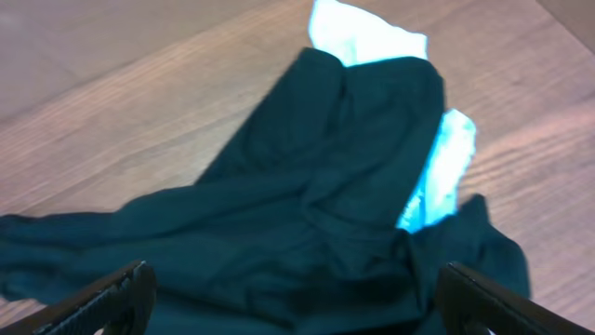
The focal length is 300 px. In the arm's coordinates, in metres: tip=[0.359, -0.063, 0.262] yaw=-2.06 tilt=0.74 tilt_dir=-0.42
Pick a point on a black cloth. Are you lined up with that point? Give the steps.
Black cloth: at (271, 243)
Where the gripper would land if lowered vertically: (308, 268)
Gap right in the picture ≈ -0.043 m
Gap up in the picture ≈ 0.027 m
Picture right, in the arm's axes = (cos(yaw), sin(yaw)) = (cos(-2.06), sin(-2.06)) = (-0.470, -0.883)
Picture up, in the arm's axes = (-sin(yaw), cos(yaw)) = (0.883, -0.470)
Move = gap right · picture right + gap up · picture up = -0.043 · (-0.470, -0.883) + 0.027 · (0.883, -0.470) = (0.044, 0.025) m
New position = tip + move = (0.359, -0.063) + (0.044, 0.025) = (0.403, -0.038) m
Length of the move = √(0.044² + 0.025²) = 0.051 m
Lined up (within 0.02 m)? 0.051 ≥ 0.02, so no
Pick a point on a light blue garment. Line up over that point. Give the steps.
Light blue garment: at (351, 33)
Where the gripper would land if lowered vertically: (308, 268)
Gap right in the picture ≈ 0.065 m
Gap up in the picture ≈ 0.328 m
Picture right, in the arm's axes = (cos(yaw), sin(yaw)) = (cos(-2.06), sin(-2.06)) = (-0.470, -0.883)
Picture up, in the arm's axes = (-sin(yaw), cos(yaw)) = (0.883, -0.470)
Move = gap right · picture right + gap up · picture up = 0.065 · (-0.470, -0.883) + 0.328 · (0.883, -0.470) = (0.259, -0.212) m
New position = tip + move = (0.359, -0.063) + (0.259, -0.212) = (0.618, -0.275) m
Length of the move = √(0.259² + (-0.212)²) = 0.335 m
Lined up already (within 0.02 m)? 0.335 ≥ 0.02, so no
